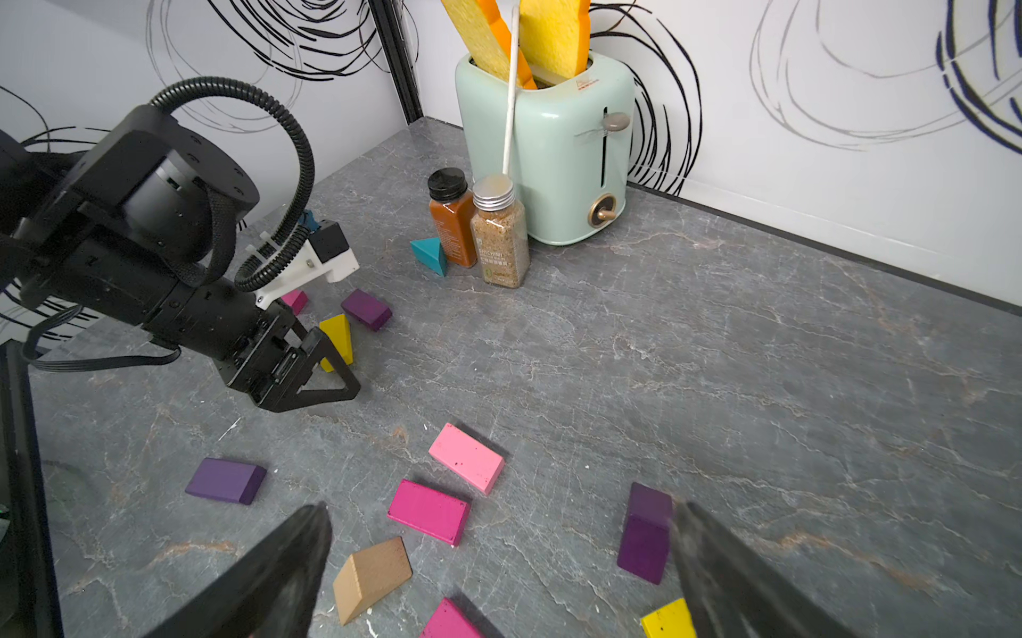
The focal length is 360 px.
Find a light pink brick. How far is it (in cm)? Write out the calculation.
Position in the image: (467, 456)
Edge pixels: (437, 437), (497, 478)
Size in the image = sqrt((497 - 437)^2 + (478 - 437)^2) = 73 px
True size ≈ 6.3 cm
Distance from the camera = focal length * true size / size in the image = 360 * 6.3 / 73 = 31.1 cm
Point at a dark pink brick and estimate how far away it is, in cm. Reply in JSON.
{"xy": [427, 512], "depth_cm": 28.1}
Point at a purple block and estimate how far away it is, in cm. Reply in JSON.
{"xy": [644, 533], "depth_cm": 24.6}
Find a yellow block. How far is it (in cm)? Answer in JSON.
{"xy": [668, 618], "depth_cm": 22.5}
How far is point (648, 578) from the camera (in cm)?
24.8
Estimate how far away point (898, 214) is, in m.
0.373
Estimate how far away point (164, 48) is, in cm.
49.3
